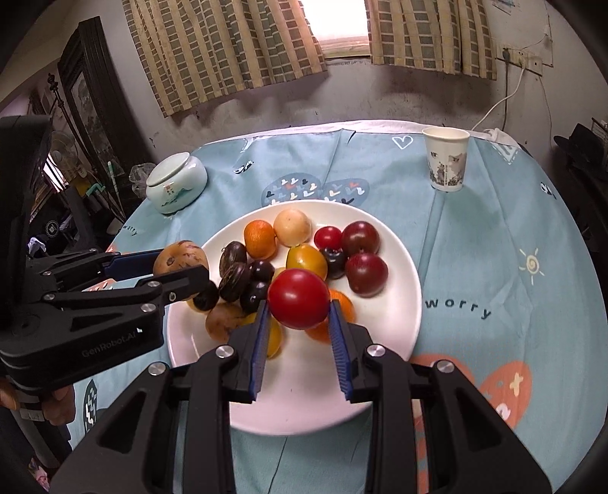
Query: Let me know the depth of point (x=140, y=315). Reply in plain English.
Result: Measured from the camera, point (x=140, y=315) is 7.2 centimeters away.
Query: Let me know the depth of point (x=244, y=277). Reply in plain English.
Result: Measured from the camera, point (x=244, y=277) is 20.9 centimeters away.
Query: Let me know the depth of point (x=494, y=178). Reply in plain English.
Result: Measured from the camera, point (x=494, y=178) is 26.7 centimeters away.
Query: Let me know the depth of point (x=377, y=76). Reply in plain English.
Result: Measured from the camera, point (x=377, y=76) is 68.7 centimeters away.
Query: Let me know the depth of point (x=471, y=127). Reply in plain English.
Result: Measured from the camera, point (x=471, y=127) is 68.5 centimeters away.
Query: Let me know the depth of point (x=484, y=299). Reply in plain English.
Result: Measured from the camera, point (x=484, y=299) is 17.4 centimeters away.
